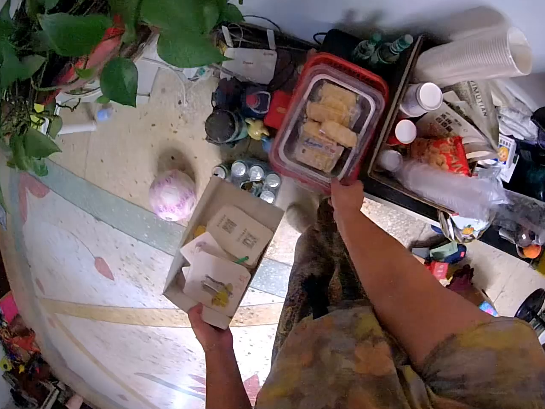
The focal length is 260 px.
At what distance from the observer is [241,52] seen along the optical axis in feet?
3.11

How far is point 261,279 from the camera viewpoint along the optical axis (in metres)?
1.25

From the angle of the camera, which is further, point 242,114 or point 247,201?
point 242,114

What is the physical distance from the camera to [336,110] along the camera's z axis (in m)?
0.51

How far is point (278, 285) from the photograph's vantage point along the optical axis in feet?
4.17

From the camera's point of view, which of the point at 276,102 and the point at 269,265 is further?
the point at 269,265

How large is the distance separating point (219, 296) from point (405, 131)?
488mm

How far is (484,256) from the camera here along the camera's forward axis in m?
1.13

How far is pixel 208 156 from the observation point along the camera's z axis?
3.581ft

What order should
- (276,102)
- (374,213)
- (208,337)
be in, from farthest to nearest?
(374,213)
(276,102)
(208,337)

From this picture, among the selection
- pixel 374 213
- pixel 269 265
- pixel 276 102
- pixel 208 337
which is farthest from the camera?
pixel 269 265

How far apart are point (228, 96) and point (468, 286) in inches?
58.15

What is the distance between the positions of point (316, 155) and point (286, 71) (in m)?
0.55

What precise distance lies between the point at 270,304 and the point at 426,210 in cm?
95.9

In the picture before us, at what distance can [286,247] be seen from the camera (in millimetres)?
1196

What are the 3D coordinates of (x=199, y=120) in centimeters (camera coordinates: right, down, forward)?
(-32.1, -36.0, 106.5)

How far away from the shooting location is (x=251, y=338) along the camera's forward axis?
1.40 m

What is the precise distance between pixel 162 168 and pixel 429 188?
3.543 ft

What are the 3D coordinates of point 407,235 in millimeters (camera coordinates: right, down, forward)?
(613, 147, 1083)

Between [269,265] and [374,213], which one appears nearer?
[374,213]

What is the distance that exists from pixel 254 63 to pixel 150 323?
1.67 metres

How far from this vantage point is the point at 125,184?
3.855 feet

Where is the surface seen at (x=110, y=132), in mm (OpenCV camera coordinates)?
(-846, -358, 1125)
